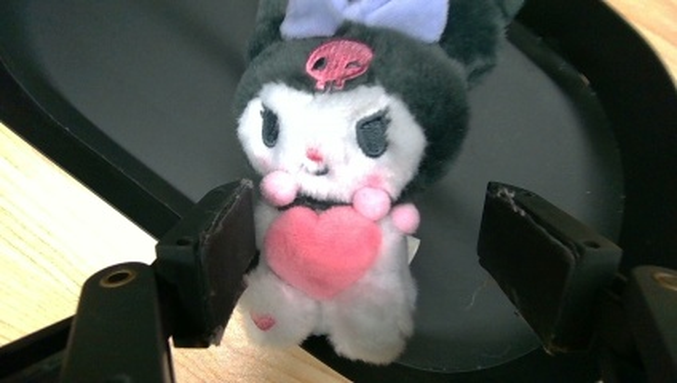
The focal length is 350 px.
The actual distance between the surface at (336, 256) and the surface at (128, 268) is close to five centimetres.
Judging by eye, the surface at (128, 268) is seven centimetres from the camera.
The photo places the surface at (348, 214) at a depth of ten centimetres.
